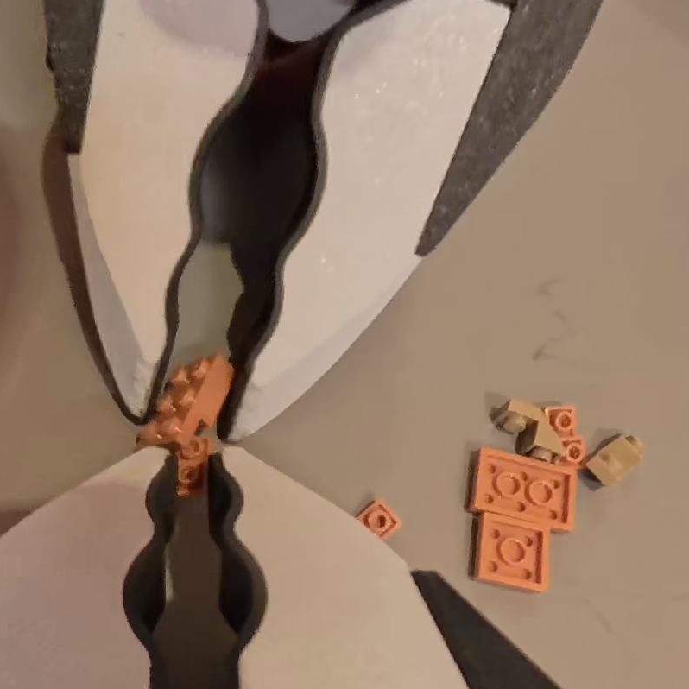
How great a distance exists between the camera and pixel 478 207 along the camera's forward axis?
0.729 feet

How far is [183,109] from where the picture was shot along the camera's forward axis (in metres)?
0.134

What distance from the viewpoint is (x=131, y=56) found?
0.427 ft

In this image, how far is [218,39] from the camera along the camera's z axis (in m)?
0.132

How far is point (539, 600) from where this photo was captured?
16.6cm

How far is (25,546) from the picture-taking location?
0.285ft

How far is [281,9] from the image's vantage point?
0.160 meters

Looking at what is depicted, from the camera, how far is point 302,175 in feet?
0.695
